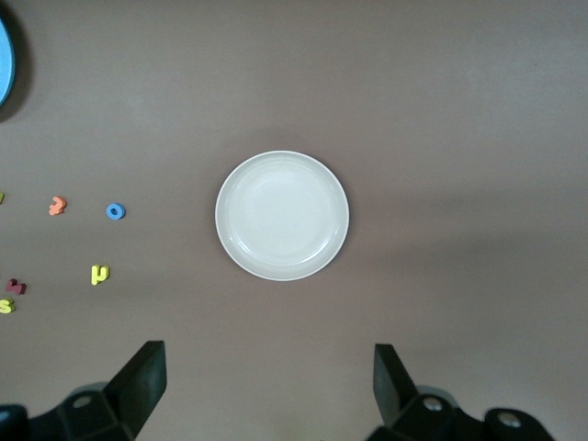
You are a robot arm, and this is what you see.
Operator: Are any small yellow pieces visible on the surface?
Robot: Yes, small yellow pieces are visible on the surface.
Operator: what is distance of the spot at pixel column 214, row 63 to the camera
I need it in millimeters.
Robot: 506
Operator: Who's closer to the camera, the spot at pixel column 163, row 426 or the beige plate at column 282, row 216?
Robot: beige plate at column 282, row 216
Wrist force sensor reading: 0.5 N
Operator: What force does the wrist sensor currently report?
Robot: 0.5 N
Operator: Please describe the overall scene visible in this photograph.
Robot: A round white plate rests on a plain greyish-brown surface, with several small, colourful letter-like pieces scattered to its left. Part of a round blue object is visible at the upper left edge. Two dark gripper fingers extend into view from the bottom.
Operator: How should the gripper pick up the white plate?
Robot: Grasp it gently by the rim.
